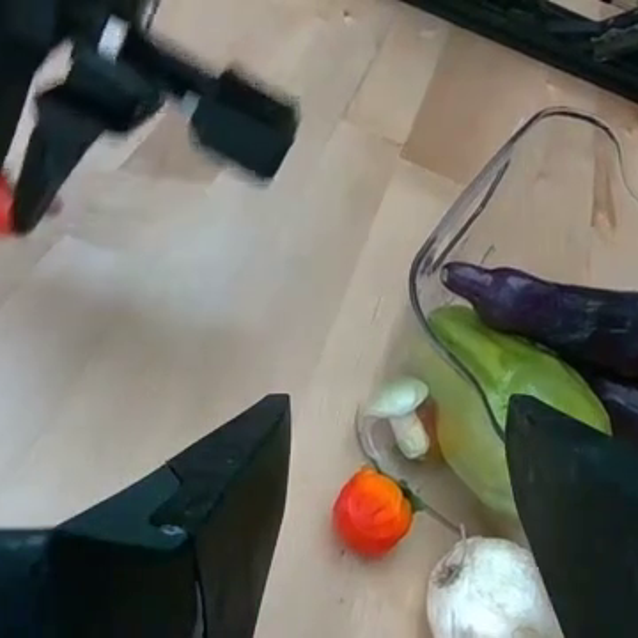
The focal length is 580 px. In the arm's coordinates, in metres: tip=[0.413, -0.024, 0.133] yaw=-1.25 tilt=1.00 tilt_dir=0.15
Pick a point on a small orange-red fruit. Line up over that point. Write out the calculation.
Small orange-red fruit: at (373, 507)
Going straight down, the gripper lands at: (278, 585)
Error right in the picture ≈ 0.030 m
Error up in the picture ≈ 0.024 m
Picture right, in the arm's axes = (cos(yaw), sin(yaw)) = (cos(-1.25), sin(-1.25)) = (0.315, -0.949)
Picture up, in the arm's axes = (-sin(yaw), cos(yaw)) = (0.949, 0.315)
Move = error right × picture right + error up × picture up = 0.030 × (0.315, -0.949) + 0.024 × (0.949, 0.315) = (0.032, -0.021) m
Goal = tip + move = (0.413, -0.024) + (0.032, -0.021) = (0.445, -0.045) m
Distance to move = √(0.032² + (-0.021)²) = 0.038 m
Lined up already (within 0.02 m)? 0.038 ≥ 0.02, so no
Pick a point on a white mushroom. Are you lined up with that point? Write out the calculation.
White mushroom: at (397, 408)
Going straight down, the gripper lands at: (278, 585)
Error right in the picture ≈ 0.043 m
Error up in the picture ≈ 0.068 m
Picture right, in the arm's axes = (cos(yaw), sin(yaw)) = (cos(-1.25), sin(-1.25)) = (0.315, -0.949)
Picture up, in the arm's axes = (-sin(yaw), cos(yaw)) = (0.949, 0.315)
Move = error right × picture right + error up × picture up = 0.043 × (0.315, -0.949) + 0.068 × (0.949, 0.315) = (0.078, -0.019) m
Goal = tip + move = (0.413, -0.024) + (0.078, -0.019) = (0.491, -0.043) m
Distance to move = √(0.078² + (-0.019)²) = 0.080 m
Lined up (within 0.02 m)? 0.080 ≥ 0.02, so no
